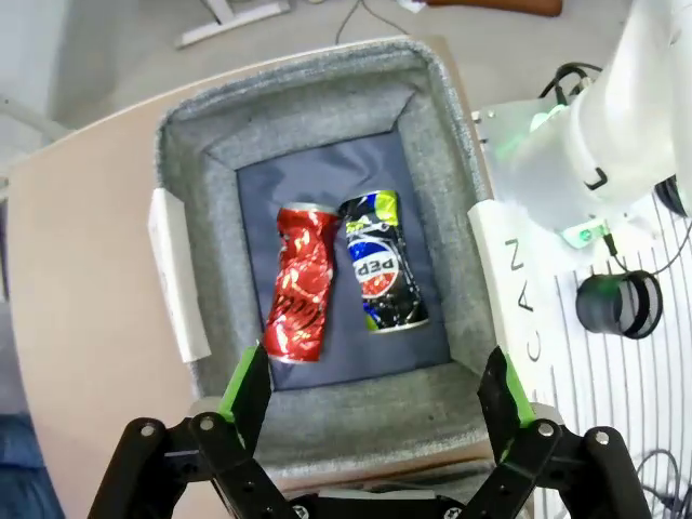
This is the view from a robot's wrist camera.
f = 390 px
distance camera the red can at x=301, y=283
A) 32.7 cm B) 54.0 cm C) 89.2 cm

A

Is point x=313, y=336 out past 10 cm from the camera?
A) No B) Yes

B

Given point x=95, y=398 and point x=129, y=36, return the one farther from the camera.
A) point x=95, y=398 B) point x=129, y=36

B

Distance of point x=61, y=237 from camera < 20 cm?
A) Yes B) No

B

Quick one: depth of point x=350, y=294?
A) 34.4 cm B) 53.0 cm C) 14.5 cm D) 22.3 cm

A

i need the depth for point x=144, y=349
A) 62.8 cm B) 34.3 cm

B

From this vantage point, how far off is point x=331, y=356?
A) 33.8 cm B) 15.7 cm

A

